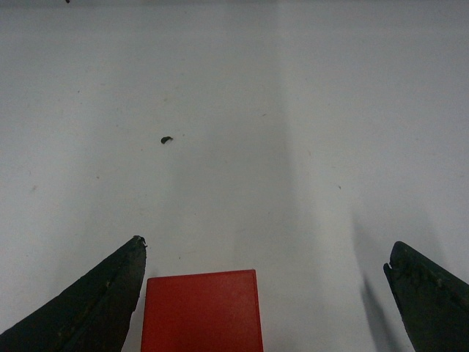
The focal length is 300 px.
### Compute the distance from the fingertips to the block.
2.9 centimetres.

